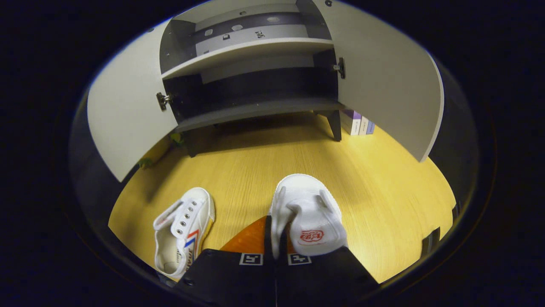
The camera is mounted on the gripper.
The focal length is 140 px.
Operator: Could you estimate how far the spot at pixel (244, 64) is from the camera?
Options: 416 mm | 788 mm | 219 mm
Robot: 416 mm
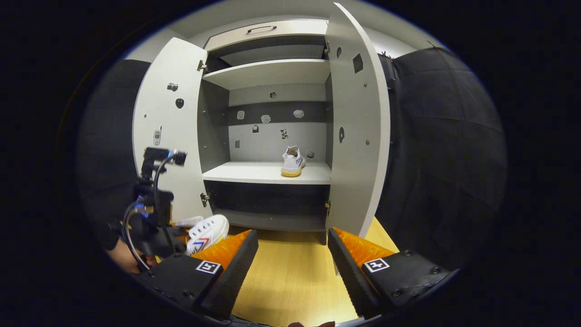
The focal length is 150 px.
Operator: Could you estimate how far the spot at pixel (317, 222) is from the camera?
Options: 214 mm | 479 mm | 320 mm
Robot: 479 mm
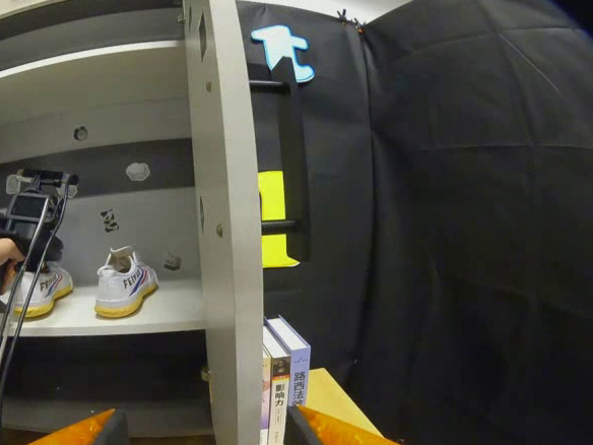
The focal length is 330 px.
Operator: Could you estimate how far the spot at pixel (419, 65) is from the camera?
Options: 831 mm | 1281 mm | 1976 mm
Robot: 831 mm
